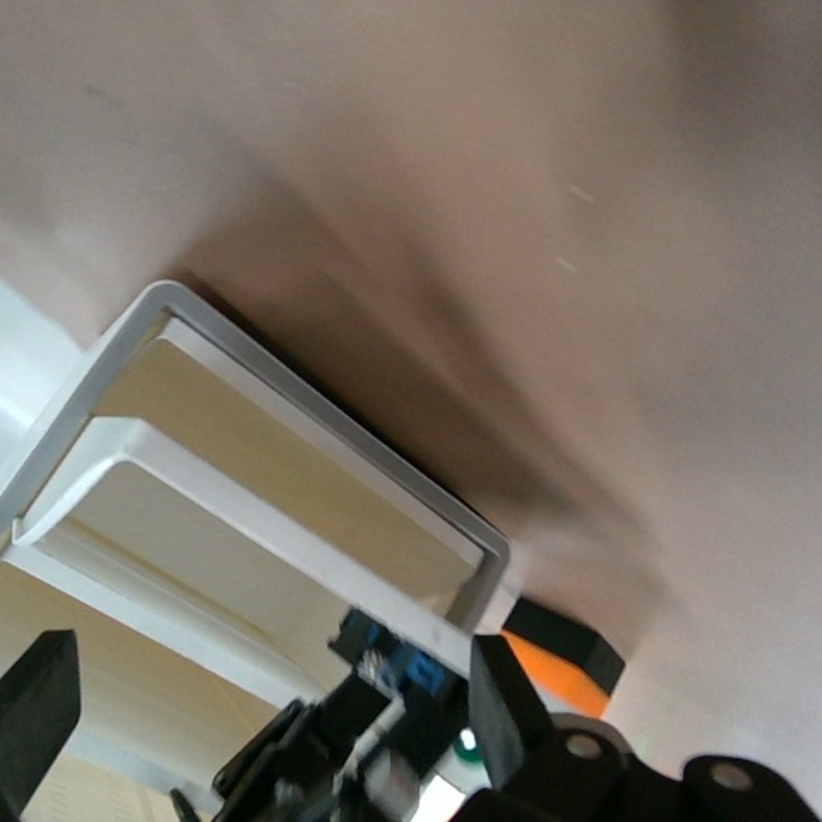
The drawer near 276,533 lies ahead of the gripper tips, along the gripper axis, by 11.2 cm.
